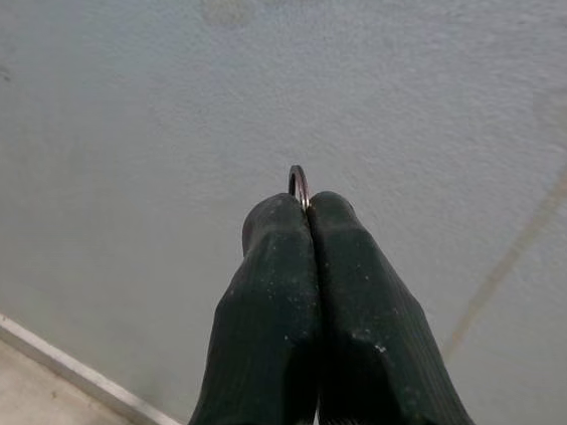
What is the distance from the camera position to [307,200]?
100 millimetres

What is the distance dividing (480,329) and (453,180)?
12.9 centimetres

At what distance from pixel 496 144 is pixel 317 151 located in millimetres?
111

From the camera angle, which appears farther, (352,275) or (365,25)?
(365,25)

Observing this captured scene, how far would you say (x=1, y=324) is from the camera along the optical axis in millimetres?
786

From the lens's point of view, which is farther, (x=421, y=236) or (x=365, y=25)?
(x=421, y=236)

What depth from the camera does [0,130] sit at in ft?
1.397

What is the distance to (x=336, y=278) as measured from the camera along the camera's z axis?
0.066 metres

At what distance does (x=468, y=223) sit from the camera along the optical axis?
270 mm

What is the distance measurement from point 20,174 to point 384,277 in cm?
50.7

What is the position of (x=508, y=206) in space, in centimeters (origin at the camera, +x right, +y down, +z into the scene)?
(13.9, -0.4, 25.3)

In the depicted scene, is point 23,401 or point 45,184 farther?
point 23,401

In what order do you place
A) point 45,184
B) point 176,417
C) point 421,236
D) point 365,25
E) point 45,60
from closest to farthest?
point 365,25
point 421,236
point 45,60
point 45,184
point 176,417

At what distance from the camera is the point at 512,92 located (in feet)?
0.715

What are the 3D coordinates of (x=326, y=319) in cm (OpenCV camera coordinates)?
(0.6, 1.6, 6.3)

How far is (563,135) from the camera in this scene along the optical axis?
220 mm

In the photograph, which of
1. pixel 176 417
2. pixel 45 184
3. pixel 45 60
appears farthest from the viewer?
pixel 176 417

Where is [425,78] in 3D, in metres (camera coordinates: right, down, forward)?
(0.082, -0.077, 0.231)

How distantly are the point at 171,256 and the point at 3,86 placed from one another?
232 mm

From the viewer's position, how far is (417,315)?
62 mm

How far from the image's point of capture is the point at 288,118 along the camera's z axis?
0.280m

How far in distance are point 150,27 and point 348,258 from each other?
0.909ft

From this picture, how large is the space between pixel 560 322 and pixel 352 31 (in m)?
0.239
